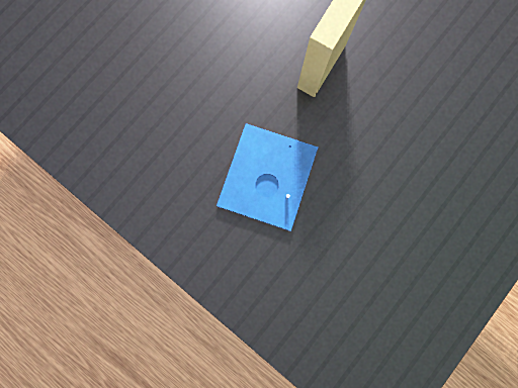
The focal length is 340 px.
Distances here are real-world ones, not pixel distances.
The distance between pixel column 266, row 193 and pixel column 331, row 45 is 271 millimetres.
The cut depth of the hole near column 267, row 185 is 7 millimetres.
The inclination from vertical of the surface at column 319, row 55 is 0°.
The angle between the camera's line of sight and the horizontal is 83°.
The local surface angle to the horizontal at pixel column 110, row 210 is 0°.
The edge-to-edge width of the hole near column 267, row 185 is 44 millimetres.
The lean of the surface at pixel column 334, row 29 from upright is 90°.
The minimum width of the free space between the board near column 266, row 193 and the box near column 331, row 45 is 97 millimetres.
